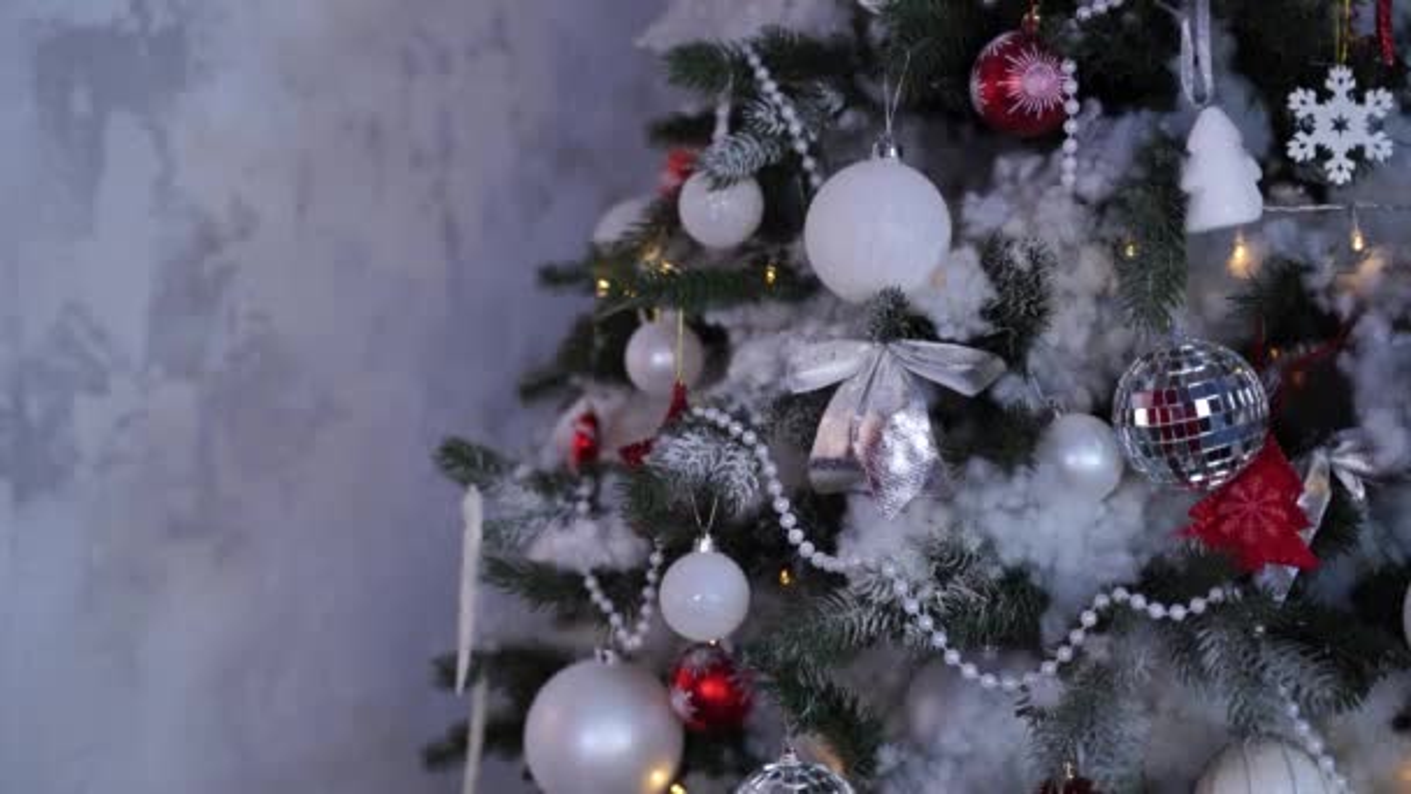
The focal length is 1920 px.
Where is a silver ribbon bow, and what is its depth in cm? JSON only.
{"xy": [883, 412], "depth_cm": 107.1}
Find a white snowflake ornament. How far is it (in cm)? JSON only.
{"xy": [1340, 124], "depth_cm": 106.3}
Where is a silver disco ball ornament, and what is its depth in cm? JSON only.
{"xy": [1191, 414], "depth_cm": 101.6}
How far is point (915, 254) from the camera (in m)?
1.07
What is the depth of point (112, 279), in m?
1.38
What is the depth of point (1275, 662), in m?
1.02
